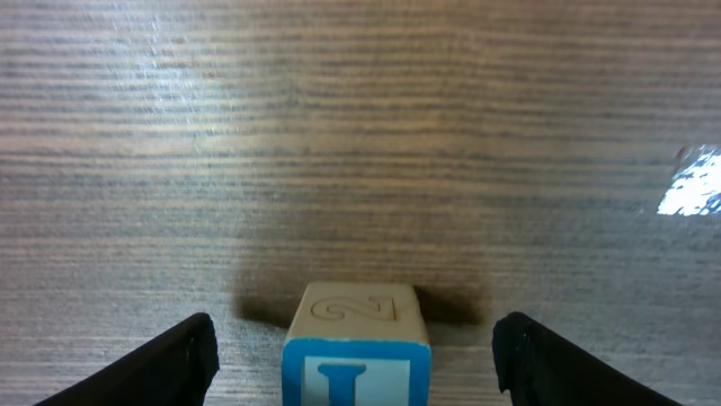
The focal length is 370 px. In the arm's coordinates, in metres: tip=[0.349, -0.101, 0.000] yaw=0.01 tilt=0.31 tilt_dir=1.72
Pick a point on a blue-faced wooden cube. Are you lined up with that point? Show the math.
Blue-faced wooden cube: pixel (356, 350)
Where the gripper would land: (357, 333)
Offset right in the picture ≈ 0.001 m
Offset up in the picture ≈ 0.008 m (measured in the arm's xy plane; from this camera angle, the point appears below the landing spot)
Picture right, in the arm's axes = (cos(yaw), sin(yaw)) = (cos(0.01), sin(0.01)) = (1.000, 0.010)
Picture up, in the arm's axes = (-sin(yaw), cos(yaw)) = (-0.010, 1.000)
Move = offset right × picture right + offset up × picture up = 0.001 × (1.000, 0.010) + 0.008 × (-0.010, 1.000) = (0.001, 0.008) m
Target = tip + move = (0.349, -0.101) + (0.001, 0.008) = (0.350, -0.093) m
Length of the move = √(0.001² + 0.008²) = 0.008 m
Lined up (within 0.02 m)? 0.008 < 0.02, so yes
